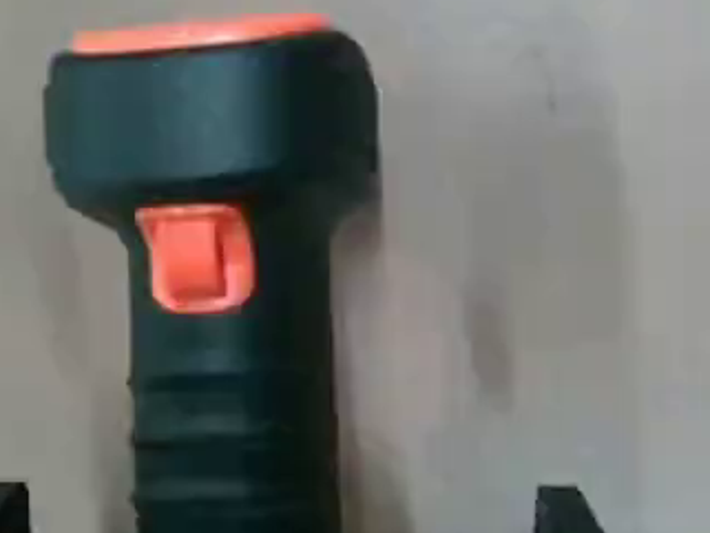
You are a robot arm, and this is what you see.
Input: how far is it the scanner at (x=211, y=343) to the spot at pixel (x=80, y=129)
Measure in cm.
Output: approx 3.8 centimeters
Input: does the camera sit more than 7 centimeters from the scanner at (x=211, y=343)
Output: Yep.
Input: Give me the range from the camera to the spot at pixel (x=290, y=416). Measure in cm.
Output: Looks like 13.2 centimeters.
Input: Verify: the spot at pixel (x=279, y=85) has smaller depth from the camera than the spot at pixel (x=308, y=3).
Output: Yep.
